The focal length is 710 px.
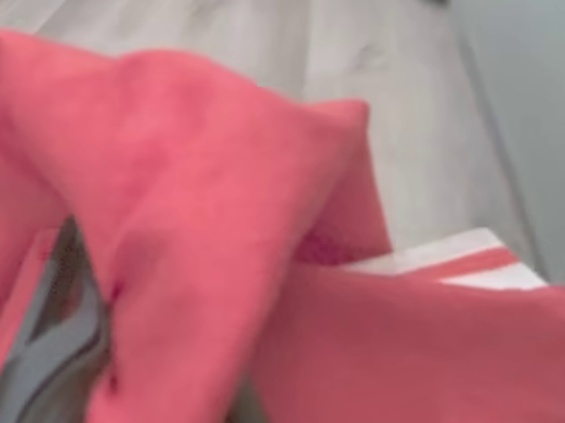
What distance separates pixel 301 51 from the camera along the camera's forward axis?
4.994ft

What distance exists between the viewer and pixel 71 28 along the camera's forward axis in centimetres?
177.9

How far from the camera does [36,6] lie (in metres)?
1.958

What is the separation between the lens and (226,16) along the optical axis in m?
1.726

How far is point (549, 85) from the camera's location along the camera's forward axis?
0.768 metres

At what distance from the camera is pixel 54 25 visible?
5.942 feet
